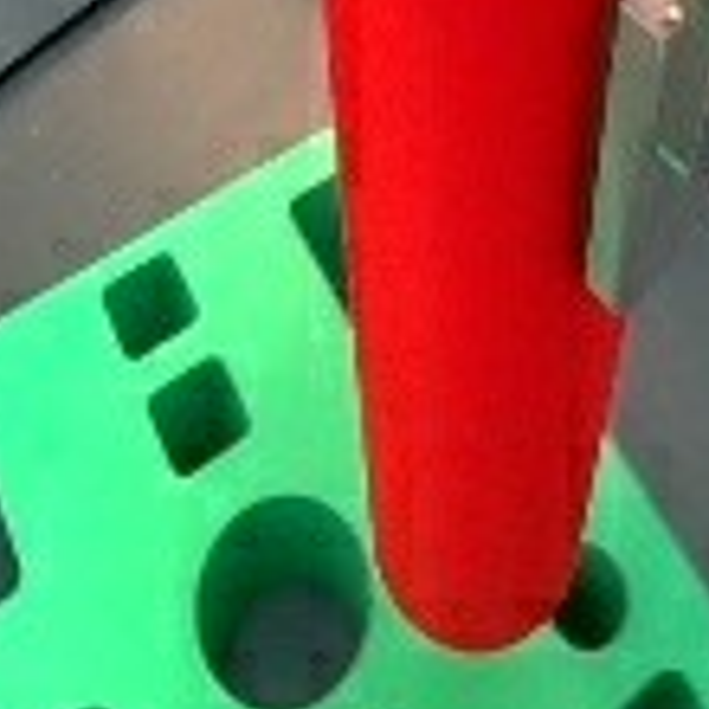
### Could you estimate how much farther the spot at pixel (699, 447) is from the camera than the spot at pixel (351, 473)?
0.055 m.

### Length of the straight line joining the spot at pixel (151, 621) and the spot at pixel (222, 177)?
0.177 m.

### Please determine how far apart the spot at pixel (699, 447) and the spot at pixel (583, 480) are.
0.207 m.

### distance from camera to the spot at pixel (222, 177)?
0.438 m.

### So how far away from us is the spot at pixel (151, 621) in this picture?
0.305 m.

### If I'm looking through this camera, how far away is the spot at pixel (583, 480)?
0.192 m.

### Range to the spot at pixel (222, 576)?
0.328 m.

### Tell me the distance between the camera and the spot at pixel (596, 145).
0.125 m.

